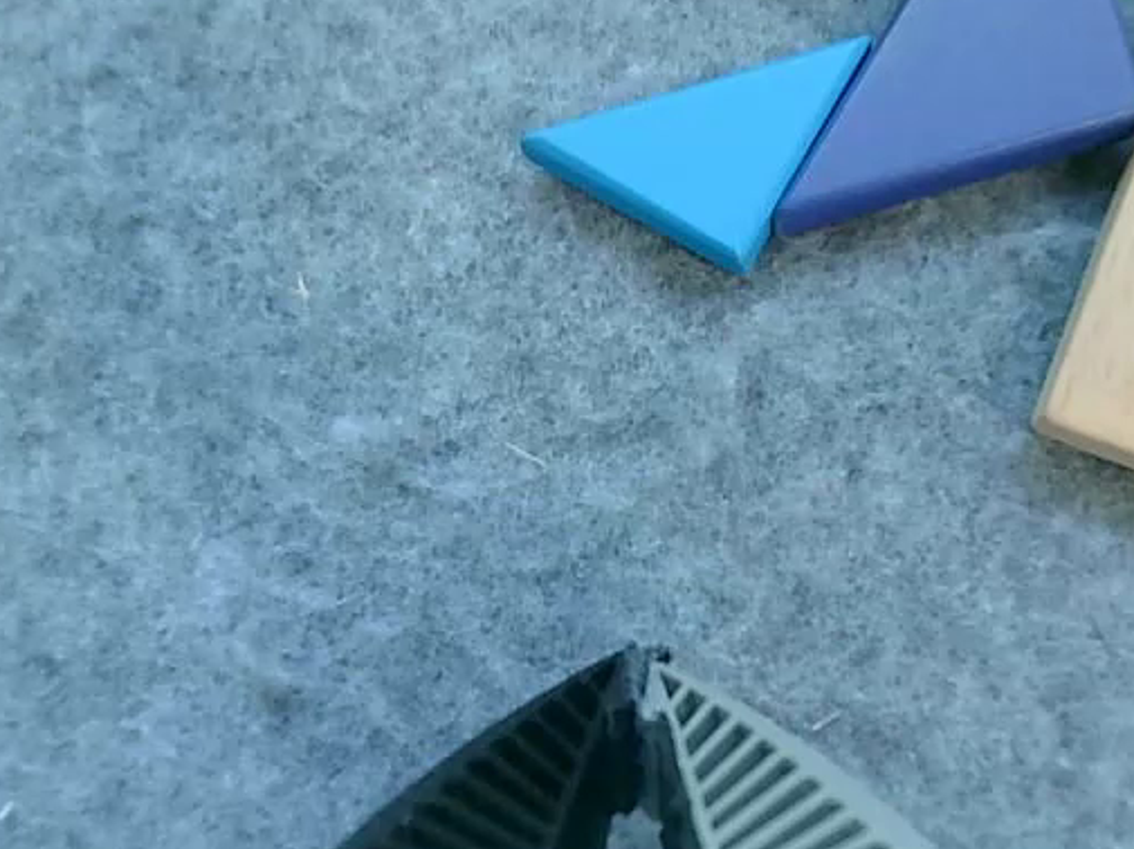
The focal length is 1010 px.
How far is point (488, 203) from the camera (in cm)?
13.9
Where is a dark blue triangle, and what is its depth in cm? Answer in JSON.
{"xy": [980, 86], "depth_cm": 12.5}
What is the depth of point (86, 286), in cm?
14.6
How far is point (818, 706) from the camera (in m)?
0.129
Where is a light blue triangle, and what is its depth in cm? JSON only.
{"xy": [699, 153], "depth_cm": 12.7}
